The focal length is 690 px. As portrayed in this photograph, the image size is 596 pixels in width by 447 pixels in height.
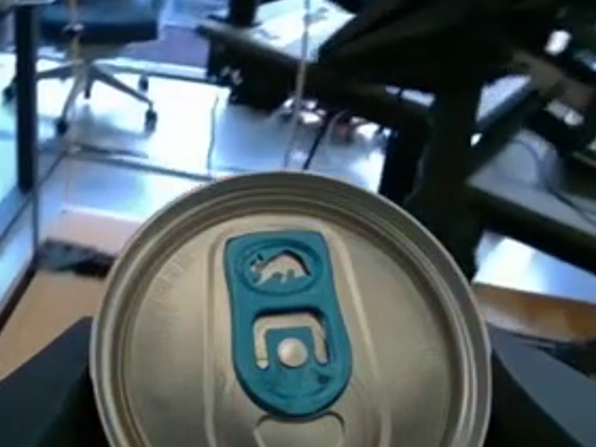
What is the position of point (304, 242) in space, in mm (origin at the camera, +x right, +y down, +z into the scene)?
(0, 2, 90)

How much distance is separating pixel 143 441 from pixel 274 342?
20 millimetres

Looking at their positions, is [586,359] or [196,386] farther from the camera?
[586,359]

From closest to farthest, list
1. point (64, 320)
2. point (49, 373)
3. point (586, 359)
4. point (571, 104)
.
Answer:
point (49, 373), point (571, 104), point (64, 320), point (586, 359)

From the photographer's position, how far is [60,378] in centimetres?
7.7

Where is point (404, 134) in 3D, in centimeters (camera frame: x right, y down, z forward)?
(13.3, -11.7, 93.1)

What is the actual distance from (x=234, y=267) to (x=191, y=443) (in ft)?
0.073

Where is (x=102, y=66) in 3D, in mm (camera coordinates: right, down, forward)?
(-924, -740, 3132)

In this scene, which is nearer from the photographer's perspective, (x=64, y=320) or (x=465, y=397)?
(x=465, y=397)

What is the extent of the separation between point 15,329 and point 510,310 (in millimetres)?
534

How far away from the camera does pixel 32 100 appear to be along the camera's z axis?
2.203m

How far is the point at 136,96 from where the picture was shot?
9.923ft

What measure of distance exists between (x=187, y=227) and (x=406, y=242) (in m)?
0.028

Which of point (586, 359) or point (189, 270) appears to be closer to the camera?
point (189, 270)

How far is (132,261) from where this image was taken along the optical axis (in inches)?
3.38

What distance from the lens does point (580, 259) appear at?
88.5cm

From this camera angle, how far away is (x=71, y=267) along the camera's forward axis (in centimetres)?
68.1

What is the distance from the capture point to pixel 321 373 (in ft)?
0.272

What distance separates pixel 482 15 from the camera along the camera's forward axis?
0.337m

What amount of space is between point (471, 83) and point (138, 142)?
2604 mm

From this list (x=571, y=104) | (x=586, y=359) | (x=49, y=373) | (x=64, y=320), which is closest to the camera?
(x=49, y=373)

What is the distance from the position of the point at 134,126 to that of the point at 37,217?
886mm

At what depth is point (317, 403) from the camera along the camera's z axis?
0.266ft
